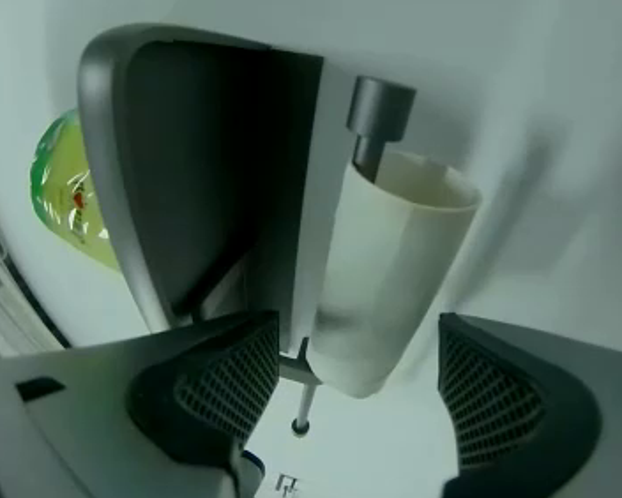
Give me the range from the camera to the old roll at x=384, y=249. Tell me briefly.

The depth of the old roll at x=384, y=249 is 7cm.

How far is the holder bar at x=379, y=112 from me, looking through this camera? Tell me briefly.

The camera is separated from the holder bar at x=379, y=112 by 6cm.

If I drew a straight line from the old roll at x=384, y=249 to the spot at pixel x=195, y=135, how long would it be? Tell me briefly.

The distance separating the old roll at x=384, y=249 and the spot at pixel x=195, y=135 is roughly 9cm.

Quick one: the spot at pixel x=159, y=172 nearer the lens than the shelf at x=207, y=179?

yes

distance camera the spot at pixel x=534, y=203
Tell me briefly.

The spot at pixel x=534, y=203 sits 12cm from the camera.

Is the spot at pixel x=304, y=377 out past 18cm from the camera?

no

